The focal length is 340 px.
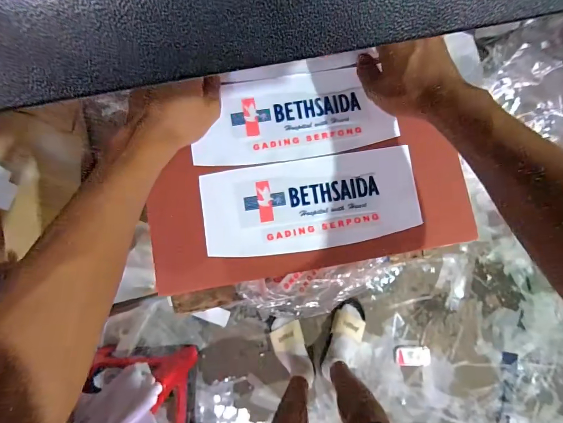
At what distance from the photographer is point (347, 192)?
403 millimetres

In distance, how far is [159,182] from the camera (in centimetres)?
39.1

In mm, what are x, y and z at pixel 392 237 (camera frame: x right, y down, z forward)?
(135, 31, 404)

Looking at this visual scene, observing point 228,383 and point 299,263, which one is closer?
point 299,263

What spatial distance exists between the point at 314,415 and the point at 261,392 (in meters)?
0.194

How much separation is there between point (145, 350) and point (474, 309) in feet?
3.807

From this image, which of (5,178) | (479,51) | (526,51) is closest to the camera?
(5,178)

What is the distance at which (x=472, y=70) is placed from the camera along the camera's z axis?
135.0 cm

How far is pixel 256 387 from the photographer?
3.763 ft

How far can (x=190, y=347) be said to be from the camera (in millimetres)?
1116

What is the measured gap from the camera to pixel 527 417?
1.110 m

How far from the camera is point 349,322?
1.129 meters

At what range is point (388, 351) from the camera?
45.52 inches

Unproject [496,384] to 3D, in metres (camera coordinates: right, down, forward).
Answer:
(0.727, 0.585, 1.129)

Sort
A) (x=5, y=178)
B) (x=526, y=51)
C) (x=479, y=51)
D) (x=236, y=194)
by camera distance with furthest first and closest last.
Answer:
(x=479, y=51) > (x=526, y=51) > (x=5, y=178) > (x=236, y=194)

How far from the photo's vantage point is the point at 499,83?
1.179 m

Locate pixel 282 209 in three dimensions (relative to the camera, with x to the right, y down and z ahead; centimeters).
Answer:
(0.1, -0.3, 40.0)

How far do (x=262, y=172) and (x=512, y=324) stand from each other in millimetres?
1206

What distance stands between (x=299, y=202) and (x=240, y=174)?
7.9 centimetres

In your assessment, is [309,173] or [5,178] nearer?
[309,173]

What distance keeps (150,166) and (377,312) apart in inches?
41.22

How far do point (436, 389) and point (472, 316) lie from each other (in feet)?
0.910
